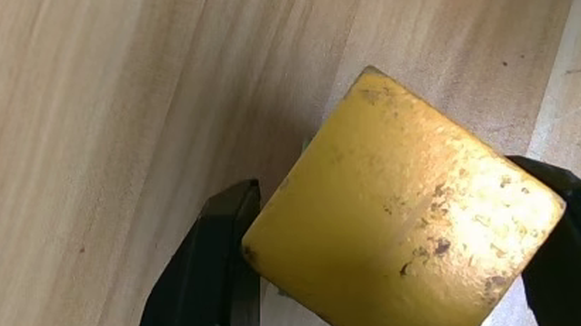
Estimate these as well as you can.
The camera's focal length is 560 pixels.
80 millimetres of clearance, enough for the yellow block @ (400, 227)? Yes
